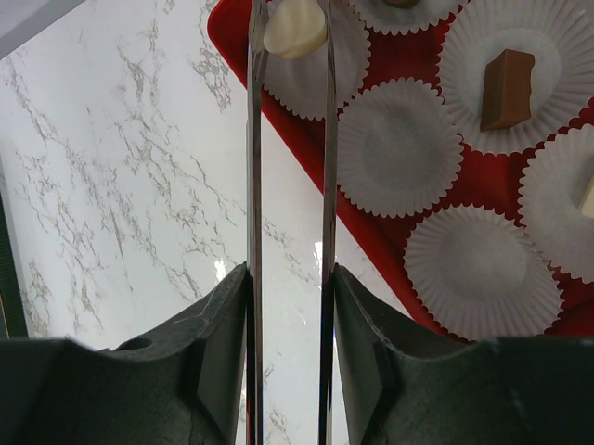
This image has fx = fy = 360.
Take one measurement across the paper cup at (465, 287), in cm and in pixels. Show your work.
Physical size: about 6.2 cm
Edge pixels: (430, 312), (530, 244)
Apparent size = sqrt((530 - 430)^2 + (312 - 244)^2) = 121 px
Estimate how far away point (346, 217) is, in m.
0.188
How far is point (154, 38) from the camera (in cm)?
29.7
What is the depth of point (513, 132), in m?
0.183
